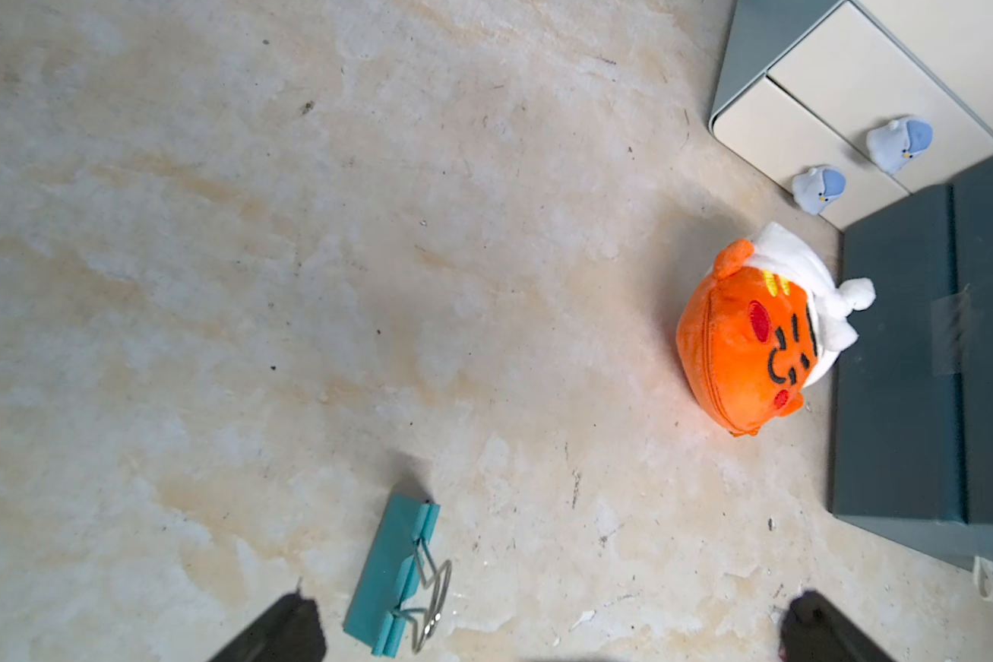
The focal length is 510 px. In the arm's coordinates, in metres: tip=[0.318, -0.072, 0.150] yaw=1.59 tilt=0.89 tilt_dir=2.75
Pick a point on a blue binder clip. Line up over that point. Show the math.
Blue binder clip: pixel (399, 567)
Spot straight below the gripper: (428, 563)
Offset right in the image ≈ -0.010 m
Offset up in the image ≈ -0.001 m
Image right, in the arm's axes = (cos(yaw), sin(yaw)) = (cos(1.59), sin(1.59)) = (-0.019, 1.000)
Image up, in the arm's axes = (-sin(yaw), cos(yaw)) = (-1.000, -0.019)
Move = offset right × image right + offset up × image up = -0.010 × (-0.019, 1.000) + (-0.001) × (-1.000, -0.019) = (0.001, -0.010) m
Target = tip + move = (0.318, -0.072) + (0.001, -0.010) = (0.319, -0.082) m
Length of the move = √(0.001² + (-0.010)²) = 0.010 m
Lined up already (within 0.02 m)? 0.010 < 0.02, so yes
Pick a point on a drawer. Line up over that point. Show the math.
Drawer: pixel (855, 80)
Spot straight below the gripper: (428, 563)
Offset right in the image ≈ 0.210 m
Offset up in the image ≈ 0.239 m
Image right, in the arm's axes = (cos(yaw), sin(yaw)) = (cos(1.59), sin(1.59)) = (-0.019, 1.000)
Image up, in the arm's axes = (-sin(yaw), cos(yaw)) = (-1.000, -0.019)
Move = offset right × image right + offset up × image up = 0.210 × (-0.019, 1.000) + 0.239 × (-1.000, -0.019) = (-0.243, 0.205) m
Target = tip + move = (0.318, -0.072) + (-0.243, 0.205) = (0.075, 0.133) m
Length of the move = √((-0.243)² + 0.205²) = 0.318 m
Lined up already (within 0.02 m)? 0.318 ≥ 0.02, so no
